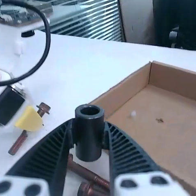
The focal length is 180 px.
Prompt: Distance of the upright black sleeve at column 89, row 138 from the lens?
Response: Estimated at 11.8 centimetres.

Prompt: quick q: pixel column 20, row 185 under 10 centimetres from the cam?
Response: yes

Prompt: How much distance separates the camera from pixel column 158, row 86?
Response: 29.7 centimetres from the camera.

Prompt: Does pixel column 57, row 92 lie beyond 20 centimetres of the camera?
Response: yes

